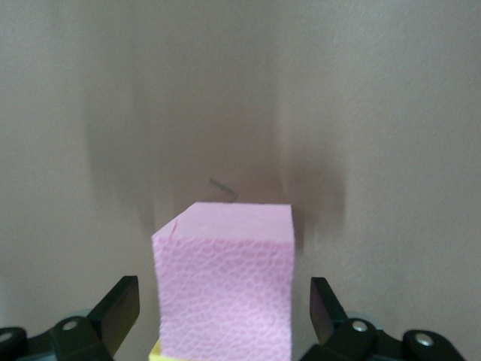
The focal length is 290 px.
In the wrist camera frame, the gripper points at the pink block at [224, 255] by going up.
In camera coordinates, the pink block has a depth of 0.118m.
